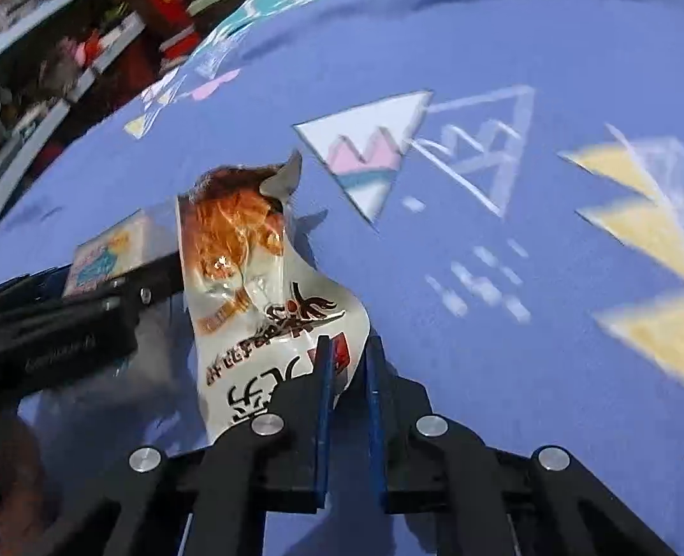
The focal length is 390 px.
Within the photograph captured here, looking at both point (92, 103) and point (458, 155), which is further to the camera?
point (92, 103)

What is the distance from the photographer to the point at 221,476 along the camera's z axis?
63 millimetres

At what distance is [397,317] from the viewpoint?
0.460 ft

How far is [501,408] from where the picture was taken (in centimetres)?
10.8

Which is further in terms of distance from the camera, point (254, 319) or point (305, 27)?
point (305, 27)

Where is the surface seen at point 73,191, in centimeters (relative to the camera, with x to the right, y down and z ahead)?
(-31.4, -9.6, 37.3)

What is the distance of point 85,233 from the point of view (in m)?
0.289

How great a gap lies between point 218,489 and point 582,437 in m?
0.098

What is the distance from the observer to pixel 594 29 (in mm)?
200

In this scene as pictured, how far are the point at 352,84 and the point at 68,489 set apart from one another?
31.2 cm

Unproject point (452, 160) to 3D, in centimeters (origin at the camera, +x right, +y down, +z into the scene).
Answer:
(5.3, -5.6, 17.6)

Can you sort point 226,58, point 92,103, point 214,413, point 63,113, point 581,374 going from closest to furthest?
point 581,374
point 214,413
point 226,58
point 63,113
point 92,103

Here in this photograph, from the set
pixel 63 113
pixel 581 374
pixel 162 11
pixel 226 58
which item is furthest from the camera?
pixel 162 11

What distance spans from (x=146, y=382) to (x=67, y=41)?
5.611ft

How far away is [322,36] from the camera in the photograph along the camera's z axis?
337mm

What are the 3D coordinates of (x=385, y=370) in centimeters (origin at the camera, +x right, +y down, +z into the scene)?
(1.2, 2.5, 10.3)

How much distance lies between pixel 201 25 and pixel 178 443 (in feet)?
6.586

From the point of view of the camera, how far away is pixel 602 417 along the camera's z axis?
9.3 centimetres

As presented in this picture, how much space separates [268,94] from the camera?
0.980ft

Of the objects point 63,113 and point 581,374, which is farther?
point 63,113

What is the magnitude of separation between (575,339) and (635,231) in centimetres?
5.3

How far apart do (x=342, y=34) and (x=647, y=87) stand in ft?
0.905

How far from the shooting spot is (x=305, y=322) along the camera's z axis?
0.440ft
